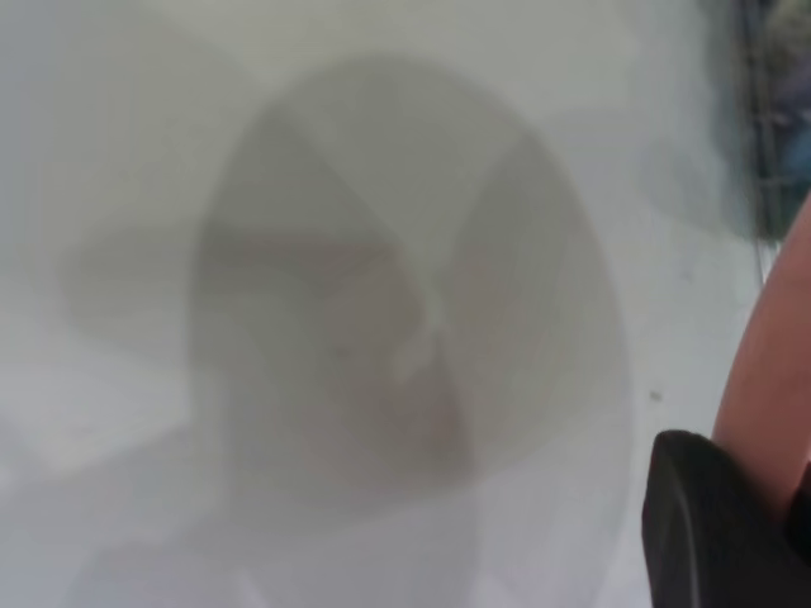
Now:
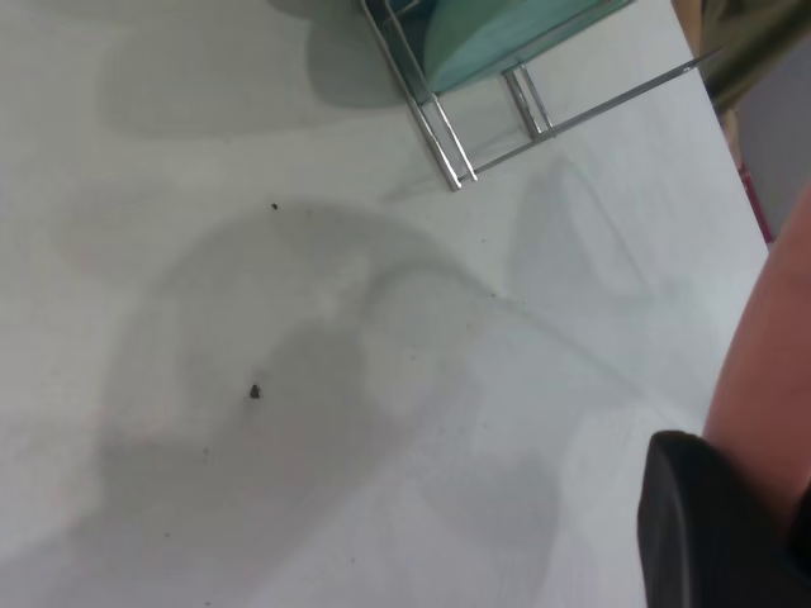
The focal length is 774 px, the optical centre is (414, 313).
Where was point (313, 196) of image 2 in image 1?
[701, 272]
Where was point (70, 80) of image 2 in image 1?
[623, 139]
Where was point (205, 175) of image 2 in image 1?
[660, 229]
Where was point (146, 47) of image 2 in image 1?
[654, 134]
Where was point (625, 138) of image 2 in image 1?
out of view
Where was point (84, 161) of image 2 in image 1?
[618, 192]
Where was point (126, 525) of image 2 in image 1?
[588, 434]
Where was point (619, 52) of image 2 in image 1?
out of view
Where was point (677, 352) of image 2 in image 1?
out of view
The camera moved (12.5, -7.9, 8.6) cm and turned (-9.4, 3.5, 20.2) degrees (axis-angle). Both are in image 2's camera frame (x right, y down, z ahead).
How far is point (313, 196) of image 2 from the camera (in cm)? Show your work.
In image 1: (701, 272)
Lens distortion: small
Corrected for the turn = (701, 272) rotated by (9.4, -3.5, -20.2) degrees = (603, 56)
Shift in x = 603 - 313 = 290 px
Pixels from centre = 603 - 414 = 189 px
Depth = (focal length * move right - pixels from centre * move ahead) / shift = (774 * 12.5 - 189 * 8.6) / 290 = (9675 - 1625.4) / 290 = 8049.6 / 290 = 27.8 cm
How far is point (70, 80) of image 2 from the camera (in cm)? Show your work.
In image 1: (623, 139)
Lens distortion: small
Corrected for the turn = (623, 139) rotated by (9.4, -3.5, -20.2) degrees = (486, -53)
Shift in x = 486 - 70 = 416 px
Pixels from centre = 486 - 414 = 72 px
Depth = (focal length * move right - pixels from centre * move ahead) / shift = (774 * 12.5 - 72 * 8.6) / 416 = (9675 - 619.2) / 416 = 9055.8 / 416 = 21.8 cm
